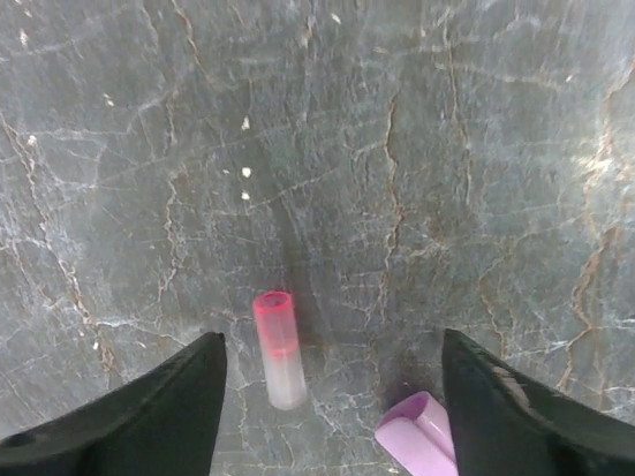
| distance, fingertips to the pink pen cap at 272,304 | 2.3 cm. |
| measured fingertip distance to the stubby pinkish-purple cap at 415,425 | 3.7 cm. |
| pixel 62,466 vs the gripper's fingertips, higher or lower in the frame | Lower. |
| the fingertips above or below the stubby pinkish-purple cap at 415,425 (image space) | Above. |
